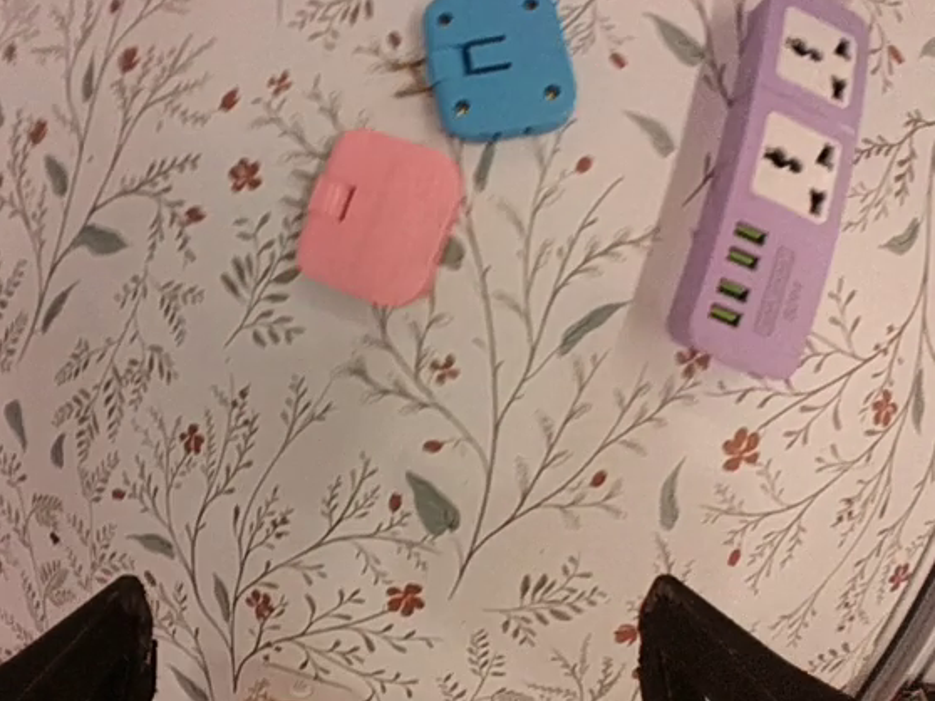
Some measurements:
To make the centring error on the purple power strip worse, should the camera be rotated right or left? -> left
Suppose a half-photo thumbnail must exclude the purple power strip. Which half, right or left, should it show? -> left
